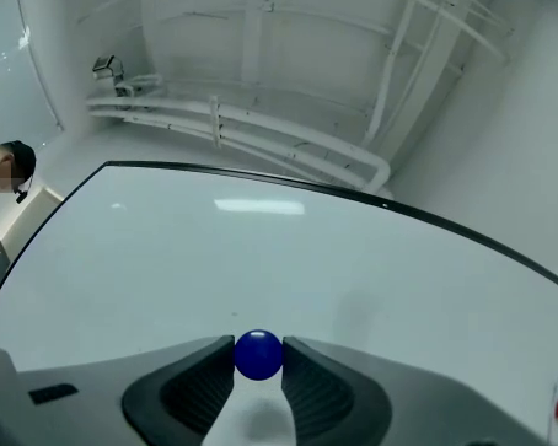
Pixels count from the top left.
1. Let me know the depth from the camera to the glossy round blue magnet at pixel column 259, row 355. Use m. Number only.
0.092
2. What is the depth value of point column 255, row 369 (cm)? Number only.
8.8
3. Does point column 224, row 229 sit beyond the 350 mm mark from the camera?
No.
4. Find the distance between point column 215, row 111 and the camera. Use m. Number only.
1.299
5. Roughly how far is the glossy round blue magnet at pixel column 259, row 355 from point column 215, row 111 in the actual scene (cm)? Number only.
160.6
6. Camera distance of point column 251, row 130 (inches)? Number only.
58.3
